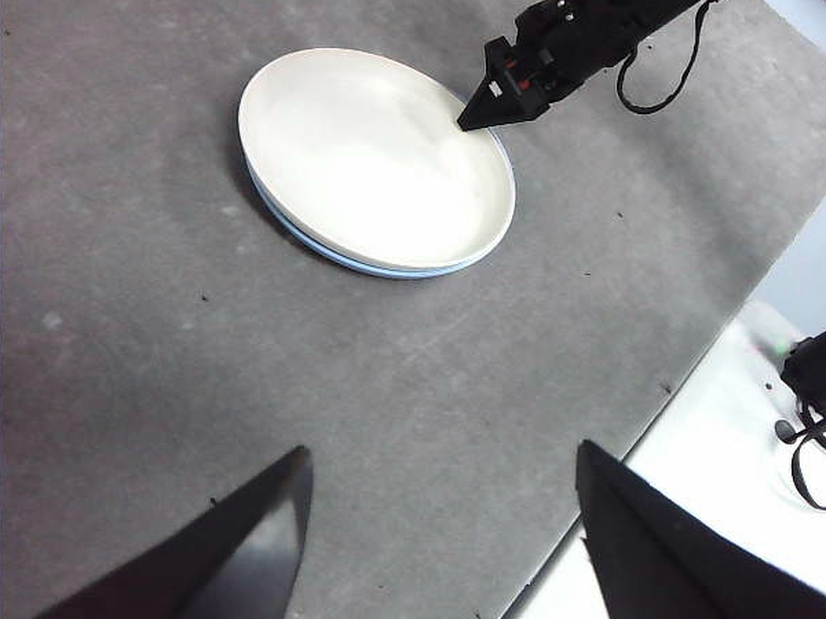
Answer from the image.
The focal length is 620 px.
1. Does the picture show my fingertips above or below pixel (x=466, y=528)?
In the picture, the fingertips are above pixel (x=466, y=528).
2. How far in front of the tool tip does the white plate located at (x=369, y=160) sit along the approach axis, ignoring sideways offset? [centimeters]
Roughly 37.9 centimeters.
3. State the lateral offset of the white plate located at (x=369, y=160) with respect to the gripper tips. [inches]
I'd say 2.3 inches to the left.
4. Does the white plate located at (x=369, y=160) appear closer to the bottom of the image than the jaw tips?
No.
